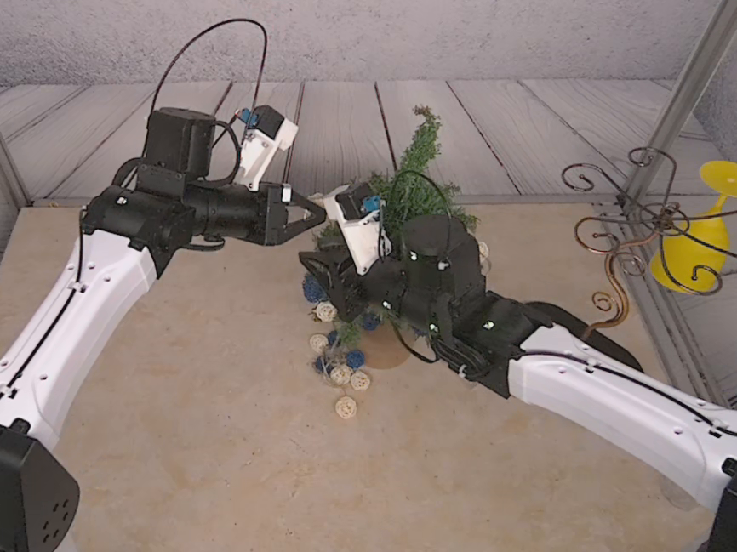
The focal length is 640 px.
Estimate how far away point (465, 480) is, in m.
0.890
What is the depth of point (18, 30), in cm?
100.5
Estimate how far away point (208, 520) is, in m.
0.857
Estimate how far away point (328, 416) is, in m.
0.950
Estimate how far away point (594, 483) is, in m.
0.891
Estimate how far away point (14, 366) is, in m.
0.475
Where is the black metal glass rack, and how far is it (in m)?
(642, 199), 1.242 m
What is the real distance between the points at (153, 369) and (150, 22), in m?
0.543
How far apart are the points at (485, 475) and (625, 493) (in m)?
0.190
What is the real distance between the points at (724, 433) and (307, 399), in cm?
59.2
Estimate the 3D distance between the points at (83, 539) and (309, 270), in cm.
46.7
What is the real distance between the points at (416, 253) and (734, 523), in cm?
30.4
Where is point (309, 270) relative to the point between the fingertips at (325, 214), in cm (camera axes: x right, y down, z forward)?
-1.9, 6.5, 0.7
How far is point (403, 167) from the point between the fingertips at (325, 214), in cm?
10.9
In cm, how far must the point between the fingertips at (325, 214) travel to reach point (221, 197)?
14.0
